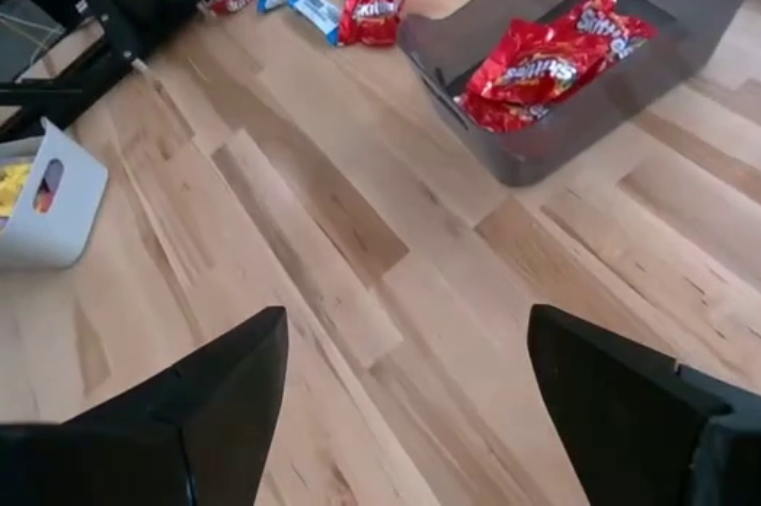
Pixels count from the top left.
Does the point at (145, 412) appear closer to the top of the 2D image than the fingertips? No.
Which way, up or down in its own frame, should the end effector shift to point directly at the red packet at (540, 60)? Go up.
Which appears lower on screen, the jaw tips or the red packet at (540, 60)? The jaw tips are lower in the image.
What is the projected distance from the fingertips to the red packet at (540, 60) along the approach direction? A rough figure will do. I'd say 0.27 m.
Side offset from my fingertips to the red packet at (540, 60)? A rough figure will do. Should be 0.11 m to the right.
